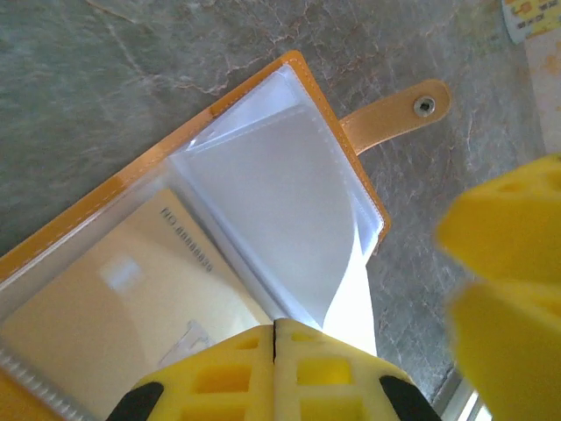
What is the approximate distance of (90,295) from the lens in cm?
9.0

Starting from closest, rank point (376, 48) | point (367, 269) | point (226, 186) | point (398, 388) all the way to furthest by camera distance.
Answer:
point (398, 388) < point (226, 186) < point (367, 269) < point (376, 48)

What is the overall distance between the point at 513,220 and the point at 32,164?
116 millimetres

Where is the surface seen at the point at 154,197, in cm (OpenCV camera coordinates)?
(-3.7, -0.4, 10.5)

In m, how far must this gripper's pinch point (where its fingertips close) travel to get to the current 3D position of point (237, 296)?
0.020

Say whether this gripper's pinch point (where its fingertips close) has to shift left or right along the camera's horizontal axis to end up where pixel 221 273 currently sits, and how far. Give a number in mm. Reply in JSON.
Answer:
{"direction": "left", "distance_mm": 18}

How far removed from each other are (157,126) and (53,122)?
30 mm

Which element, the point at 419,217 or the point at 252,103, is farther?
the point at 419,217

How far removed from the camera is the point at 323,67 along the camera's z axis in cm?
17.6

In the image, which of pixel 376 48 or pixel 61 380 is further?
pixel 376 48

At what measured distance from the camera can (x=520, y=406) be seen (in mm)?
53

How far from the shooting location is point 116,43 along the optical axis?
10.6 cm

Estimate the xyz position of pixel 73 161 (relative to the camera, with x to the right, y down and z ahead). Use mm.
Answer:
(-56, -14, 95)

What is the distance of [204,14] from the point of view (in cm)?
13.0

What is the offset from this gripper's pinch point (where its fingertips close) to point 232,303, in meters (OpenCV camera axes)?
(-0.015, -0.006, 0.013)

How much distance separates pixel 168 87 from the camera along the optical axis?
4.59 inches

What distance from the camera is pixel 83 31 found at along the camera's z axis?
100 mm

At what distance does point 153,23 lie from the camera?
0.115 metres

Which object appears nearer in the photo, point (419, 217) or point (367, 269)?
point (367, 269)

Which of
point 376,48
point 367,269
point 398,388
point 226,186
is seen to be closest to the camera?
point 398,388

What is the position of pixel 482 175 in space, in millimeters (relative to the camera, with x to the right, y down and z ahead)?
(193, -33, 320)

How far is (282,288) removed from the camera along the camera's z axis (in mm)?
110

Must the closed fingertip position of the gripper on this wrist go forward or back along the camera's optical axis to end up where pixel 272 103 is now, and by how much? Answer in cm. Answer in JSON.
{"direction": "forward", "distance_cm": 3.4}

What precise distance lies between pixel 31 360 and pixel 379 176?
17.7 centimetres

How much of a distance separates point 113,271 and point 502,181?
105 mm

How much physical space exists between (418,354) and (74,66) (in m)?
0.222

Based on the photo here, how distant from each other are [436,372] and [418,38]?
0.238 metres
